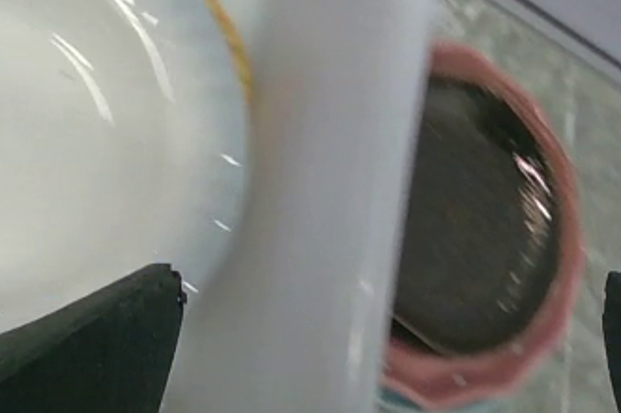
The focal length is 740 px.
Input: If you counted objects on each side of the photo's vertical midline, which side's count, left or right, would leave out the white plate near (38, 137)?
1) right
2) left
Output: 1)
Input: Relative to the pink textured round plate near (436, 382), is the camera's pointing error a leftward one?
1) yes
2) no
Output: 1)
Input: Would the white plate near (38, 137) appear on the left or right if this photo were shown mirrored?
1) right
2) left
Output: 1)
